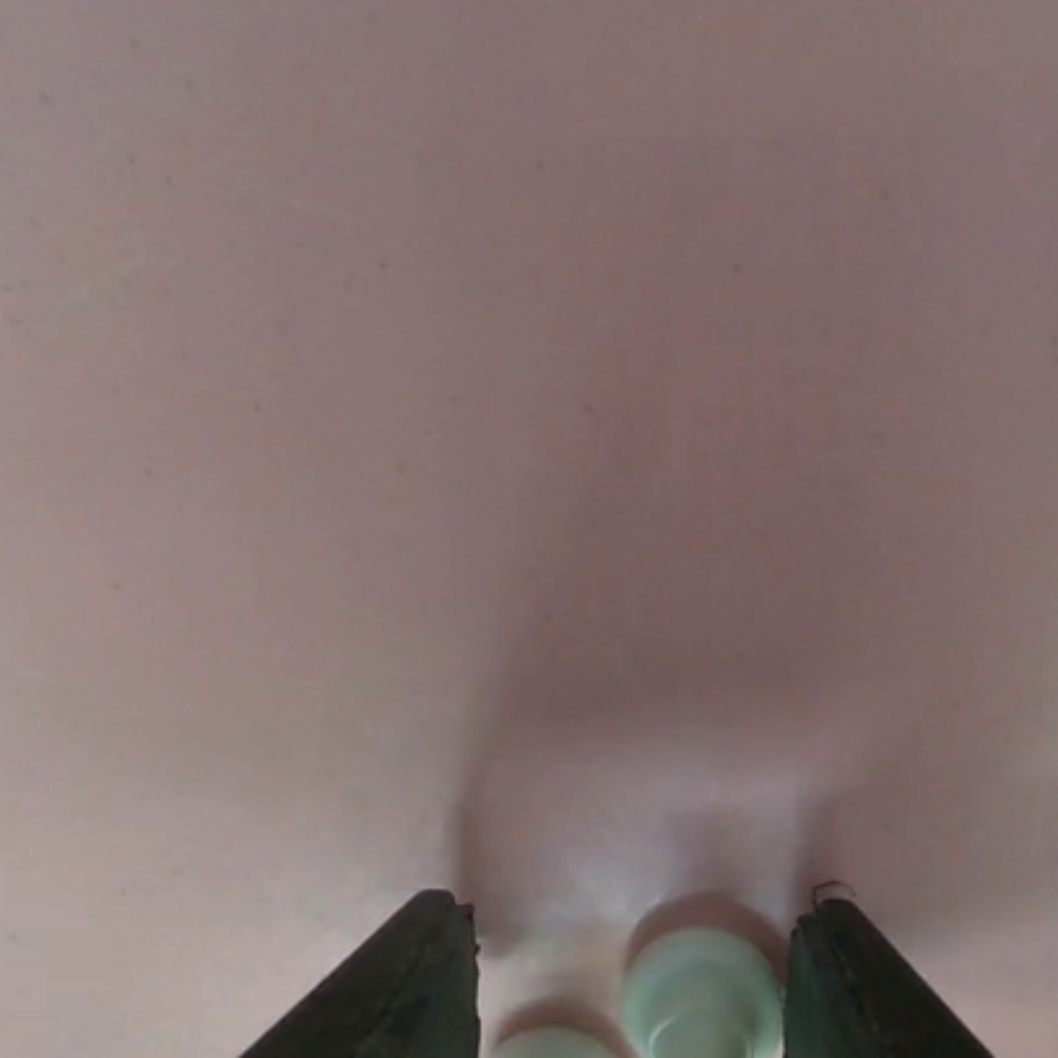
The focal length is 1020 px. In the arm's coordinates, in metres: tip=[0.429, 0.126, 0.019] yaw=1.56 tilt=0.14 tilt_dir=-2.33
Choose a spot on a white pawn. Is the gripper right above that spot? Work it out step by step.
White pawn: at (700, 991)
Going straight down, the gripper lands at: (643, 945)
Error right in the image ≈ 0.006 m
Error up in the image ≈ -0.003 m
Image right, in the arm's axes = (cos(yaw), sin(yaw)) = (cos(1.56), sin(1.56)) = (0.011, 1.000)
Image up, in the arm's axes = (-sin(yaw), cos(yaw)) = (-1.000, 0.011)
Move = error right × image right + error up × image up = 0.006 × (0.011, 1.000) + (-0.003) × (-1.000, 0.011) = (0.003, 0.006) m
Target = tip + move = (0.429, 0.126) + (0.003, 0.006) = (0.432, 0.132) m
Distance to move = √(0.003² + 0.006²) = 0.007 m
Lined up (within 0.02 m)? 0.007 < 0.02, so yes
